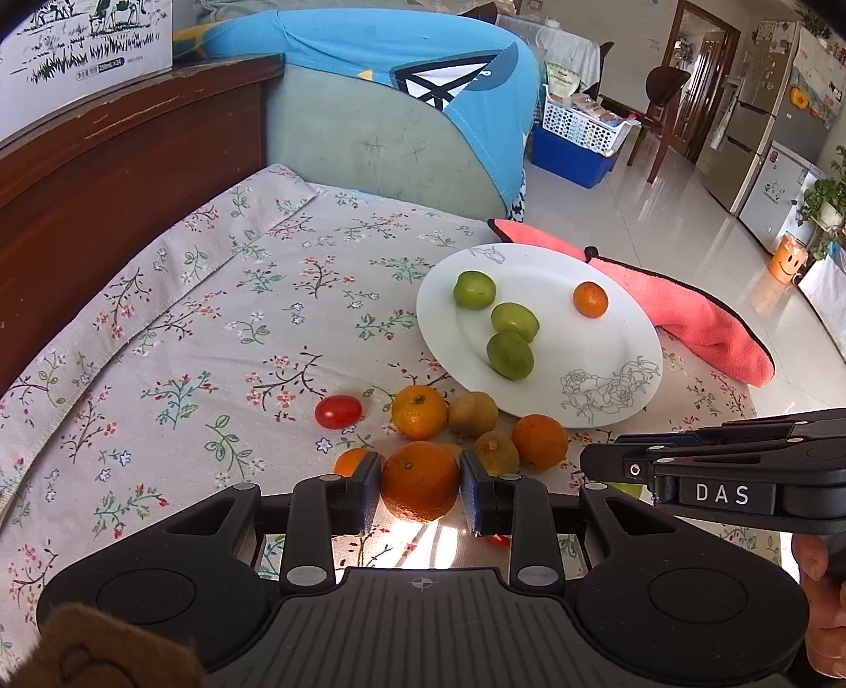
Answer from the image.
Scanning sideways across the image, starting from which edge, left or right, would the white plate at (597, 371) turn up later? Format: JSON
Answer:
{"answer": "left"}
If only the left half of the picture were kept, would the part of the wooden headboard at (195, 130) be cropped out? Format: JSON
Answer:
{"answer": "no"}
